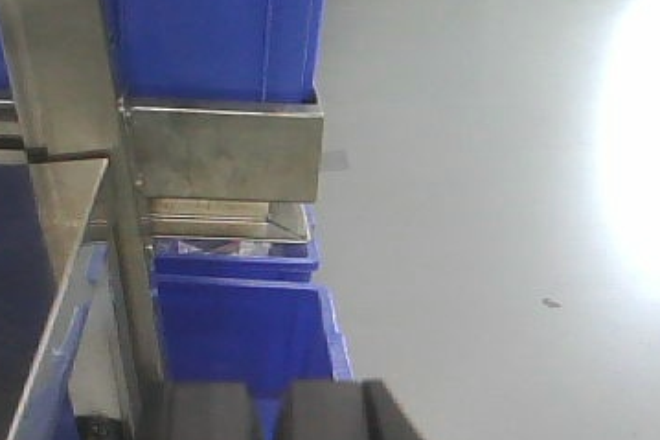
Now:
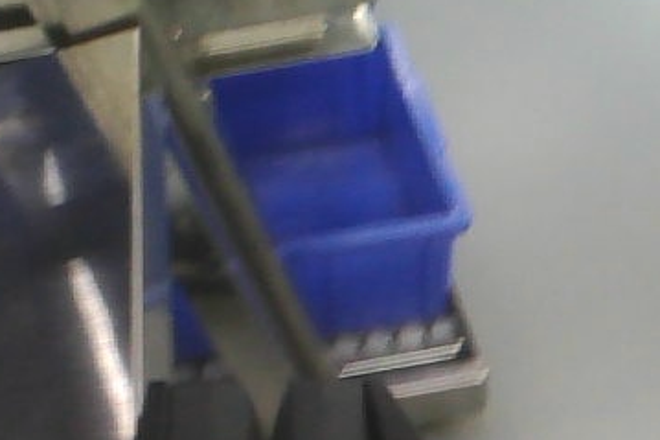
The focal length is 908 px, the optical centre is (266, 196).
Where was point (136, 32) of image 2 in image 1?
[105, 161]
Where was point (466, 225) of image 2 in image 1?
out of view
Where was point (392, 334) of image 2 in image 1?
out of view
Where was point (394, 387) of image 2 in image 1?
out of view
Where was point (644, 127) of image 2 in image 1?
out of view
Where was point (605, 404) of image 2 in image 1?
out of view
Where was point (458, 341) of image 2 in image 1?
out of view
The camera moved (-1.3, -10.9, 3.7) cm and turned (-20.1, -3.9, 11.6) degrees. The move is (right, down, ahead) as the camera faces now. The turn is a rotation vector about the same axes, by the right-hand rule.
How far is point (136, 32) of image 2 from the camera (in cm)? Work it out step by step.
Match in image 1: (105, 161)
Lens distortion: small
Without the rotation = (105, 161) rotated by (20.1, 3.9, -11.6) degrees = (121, -142)
Disparity in y = -142 − 32 = -174 px
Pixels from centre = -142 − 196 = -338 px
Depth = (focal length × move down − pixels from centre × move ahead) ÷ disparity = (908 × (-10.9) − (-338) × 3.7) ÷ (-174) = (-9897.2 − (-1250.6)) ÷ (-174) = -8646.6 ÷ (-174) = 49.7 cm
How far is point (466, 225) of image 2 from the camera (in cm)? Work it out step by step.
Match in image 1: out of view, so can't triangulate
Depth by eye ≈ 97.2 cm
